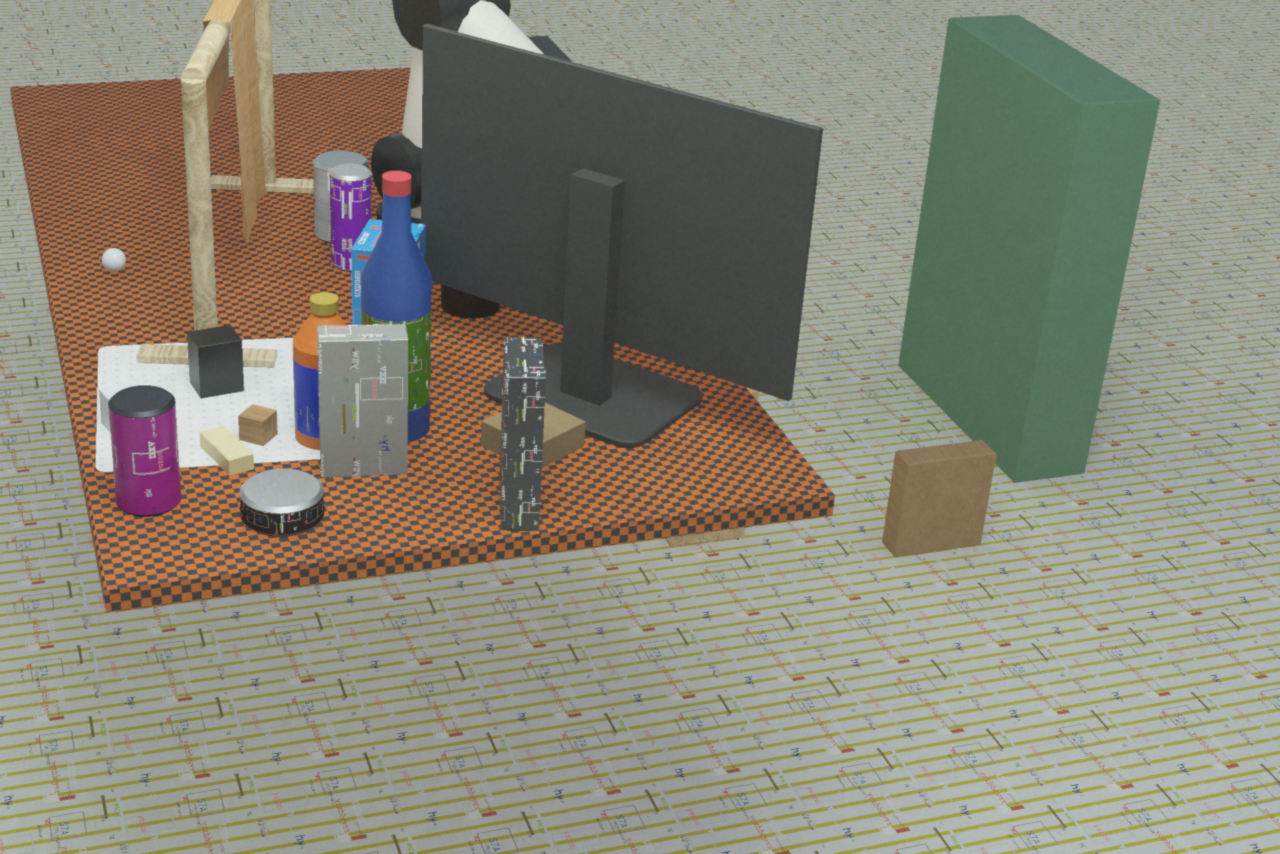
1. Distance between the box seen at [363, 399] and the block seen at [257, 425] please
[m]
0.15 metres.
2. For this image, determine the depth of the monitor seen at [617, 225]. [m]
2.10 metres.
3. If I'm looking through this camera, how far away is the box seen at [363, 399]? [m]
2.00 metres.
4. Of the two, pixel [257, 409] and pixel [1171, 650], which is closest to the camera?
Pixel [257, 409].
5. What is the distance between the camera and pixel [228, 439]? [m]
2.05 metres.
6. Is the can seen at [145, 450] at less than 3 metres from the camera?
Yep.
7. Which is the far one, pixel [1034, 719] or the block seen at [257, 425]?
Pixel [1034, 719].
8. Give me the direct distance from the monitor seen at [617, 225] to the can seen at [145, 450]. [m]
0.57 metres.
